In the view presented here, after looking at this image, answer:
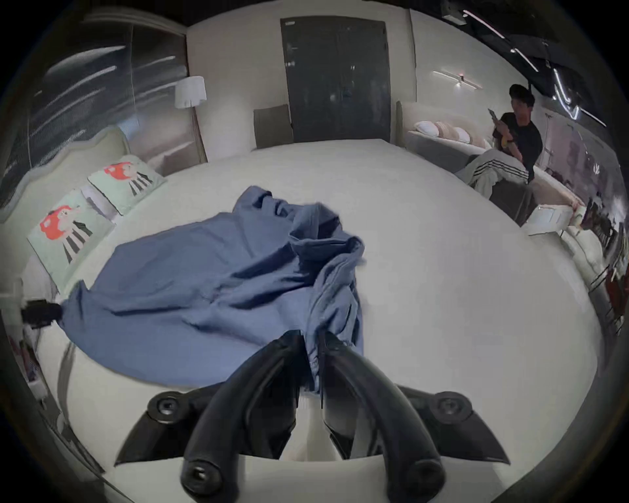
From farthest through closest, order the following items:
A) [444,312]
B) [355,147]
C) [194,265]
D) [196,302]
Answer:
[355,147] → [194,265] → [196,302] → [444,312]

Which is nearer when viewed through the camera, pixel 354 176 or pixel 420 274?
pixel 420 274

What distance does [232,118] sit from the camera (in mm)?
1973

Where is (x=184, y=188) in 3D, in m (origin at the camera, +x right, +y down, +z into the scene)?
(-0.559, -0.277, 0.648)

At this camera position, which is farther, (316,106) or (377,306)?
(316,106)

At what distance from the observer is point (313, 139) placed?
7.759 ft

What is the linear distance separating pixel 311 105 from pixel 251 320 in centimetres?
279.8

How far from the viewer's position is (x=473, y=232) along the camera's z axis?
0.879ft

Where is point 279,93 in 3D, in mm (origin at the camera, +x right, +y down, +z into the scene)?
(-462, -2140, 1869)

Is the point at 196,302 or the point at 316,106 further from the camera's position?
the point at 316,106

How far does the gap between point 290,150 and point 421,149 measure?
189.1 cm

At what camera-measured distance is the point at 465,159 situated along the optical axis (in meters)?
1.16

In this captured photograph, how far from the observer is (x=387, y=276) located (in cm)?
21.8

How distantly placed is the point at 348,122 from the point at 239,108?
5.055 feet

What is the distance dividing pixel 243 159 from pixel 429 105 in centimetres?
286.4

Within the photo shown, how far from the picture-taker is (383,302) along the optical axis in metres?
0.19

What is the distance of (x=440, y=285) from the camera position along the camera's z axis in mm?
196

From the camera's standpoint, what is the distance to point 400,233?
10.98 inches

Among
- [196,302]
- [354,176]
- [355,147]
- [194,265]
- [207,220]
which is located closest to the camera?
[196,302]

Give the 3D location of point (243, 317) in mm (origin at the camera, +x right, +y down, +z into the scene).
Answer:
(-69, 63, 165)

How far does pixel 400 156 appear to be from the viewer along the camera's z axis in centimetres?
68.8

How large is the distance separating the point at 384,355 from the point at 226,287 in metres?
0.19

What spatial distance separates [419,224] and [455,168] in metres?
1.72
